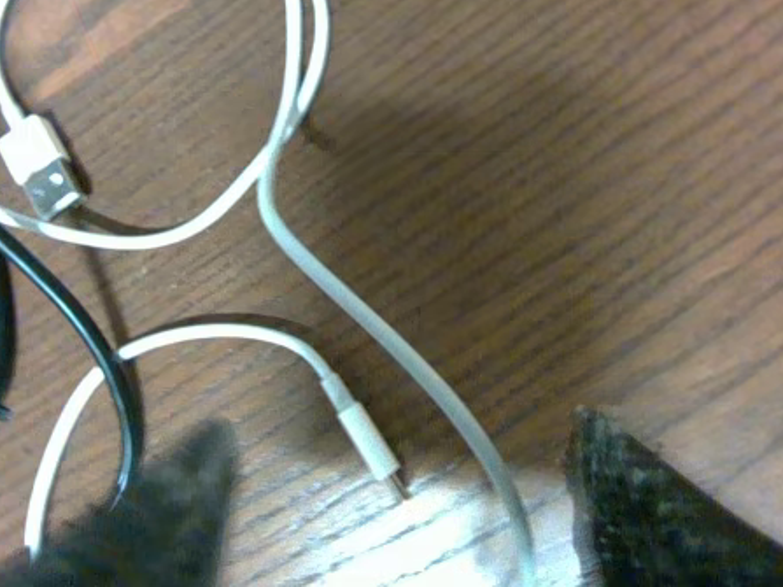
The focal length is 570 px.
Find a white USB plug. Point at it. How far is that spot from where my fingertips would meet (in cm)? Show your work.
Where the fingertips would meet: at (391, 477), depth ~ 9.5 cm
White USB plug: at (34, 151), depth ~ 14.8 cm
Forward = object depth - fingertip depth = 14.8 - 9.5 = 5.3 cm
Right of the fingertips ~ -9.4 cm
Down from the fingertips ~ -6.6 cm
Total distance = sqrt(forward**2 + right**2 + down**2) = sqrt(5.3**2 + (-9.4)**2 + (-6.6)**2) = 12.6 cm
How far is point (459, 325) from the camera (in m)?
0.127
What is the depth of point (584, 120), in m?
0.125
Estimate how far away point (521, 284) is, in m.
0.126
